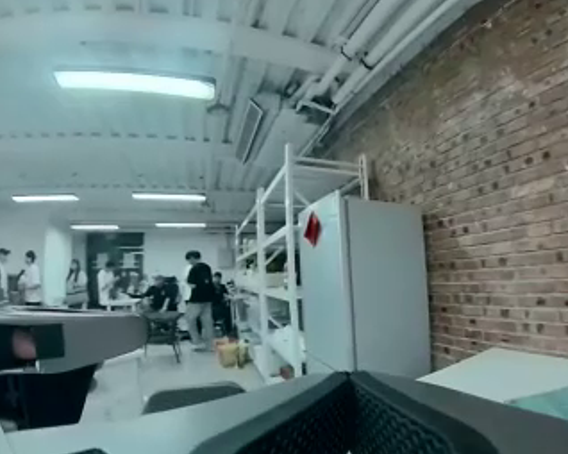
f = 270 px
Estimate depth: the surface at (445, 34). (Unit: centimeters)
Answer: 121.0 cm.
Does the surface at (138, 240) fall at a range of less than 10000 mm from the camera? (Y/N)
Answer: Y.
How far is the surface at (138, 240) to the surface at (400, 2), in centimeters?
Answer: 575.9 cm.
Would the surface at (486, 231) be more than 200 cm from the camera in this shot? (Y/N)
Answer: N.
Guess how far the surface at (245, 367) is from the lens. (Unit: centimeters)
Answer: 313.2 cm.
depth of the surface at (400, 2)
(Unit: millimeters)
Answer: 1317 mm.
